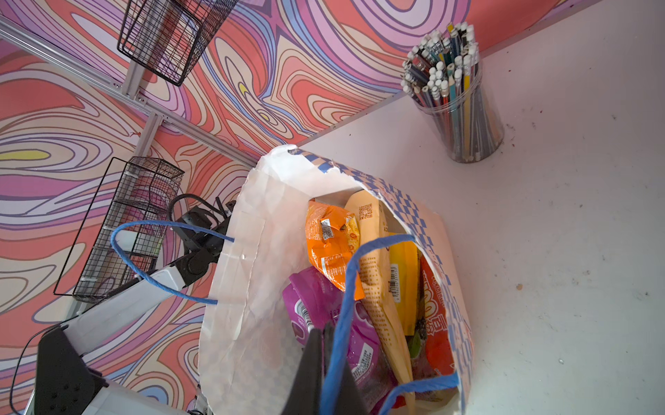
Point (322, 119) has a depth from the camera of 705 mm.
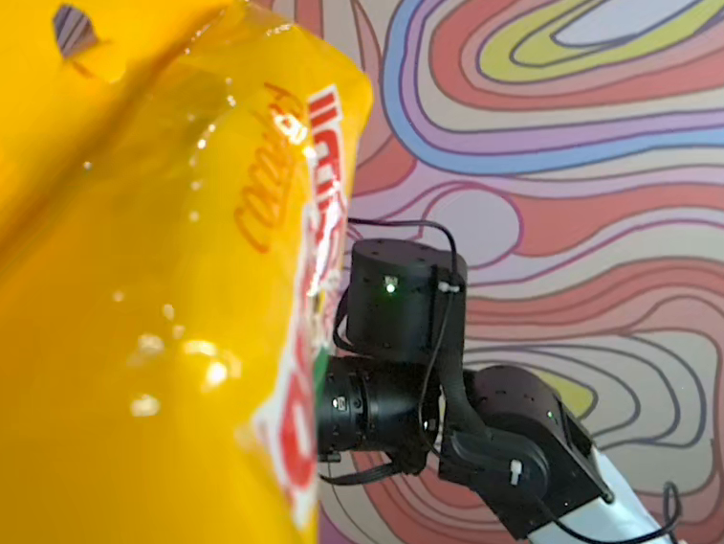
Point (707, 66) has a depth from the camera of 670 mm.
